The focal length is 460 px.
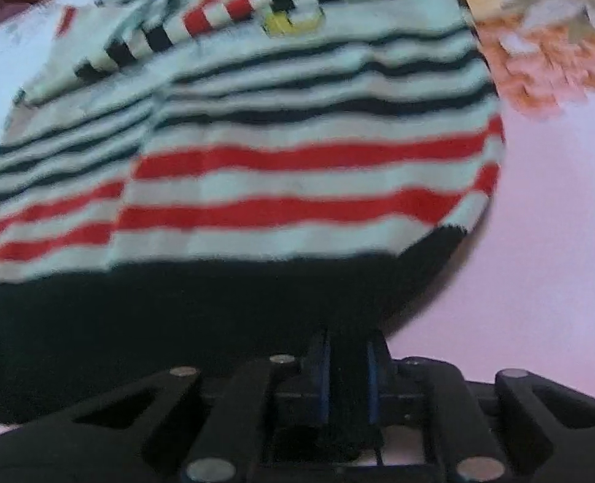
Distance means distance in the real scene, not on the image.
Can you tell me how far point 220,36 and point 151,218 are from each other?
0.616 ft

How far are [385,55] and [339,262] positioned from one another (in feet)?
0.477

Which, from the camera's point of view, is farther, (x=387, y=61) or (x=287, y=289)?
(x=387, y=61)

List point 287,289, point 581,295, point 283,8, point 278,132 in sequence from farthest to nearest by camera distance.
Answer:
point 283,8
point 278,132
point 287,289
point 581,295

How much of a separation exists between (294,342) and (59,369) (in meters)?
0.116

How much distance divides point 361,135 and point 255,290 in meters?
0.094

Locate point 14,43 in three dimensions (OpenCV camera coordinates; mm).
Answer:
(-460, -307, 577)

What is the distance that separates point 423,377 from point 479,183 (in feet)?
0.389

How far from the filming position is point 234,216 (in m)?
0.214

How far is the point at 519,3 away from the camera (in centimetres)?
26.4

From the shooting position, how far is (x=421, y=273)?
171 mm

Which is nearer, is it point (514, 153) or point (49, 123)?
point (514, 153)

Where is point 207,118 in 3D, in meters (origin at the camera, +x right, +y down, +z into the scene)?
(-0.055, -0.073, 0.263)

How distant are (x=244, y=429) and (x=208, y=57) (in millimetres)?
308

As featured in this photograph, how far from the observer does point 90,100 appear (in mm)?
352

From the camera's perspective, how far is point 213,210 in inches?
8.65

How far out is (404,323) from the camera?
167 millimetres

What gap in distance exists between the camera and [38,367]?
19.9 centimetres

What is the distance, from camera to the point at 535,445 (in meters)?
0.063

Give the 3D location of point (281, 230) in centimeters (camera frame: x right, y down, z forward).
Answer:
(-0.7, -0.5, 20.3)

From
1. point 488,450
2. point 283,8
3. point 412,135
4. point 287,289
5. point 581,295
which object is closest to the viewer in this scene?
point 488,450

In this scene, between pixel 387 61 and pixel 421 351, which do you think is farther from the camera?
pixel 387 61

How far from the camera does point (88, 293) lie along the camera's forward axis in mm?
221
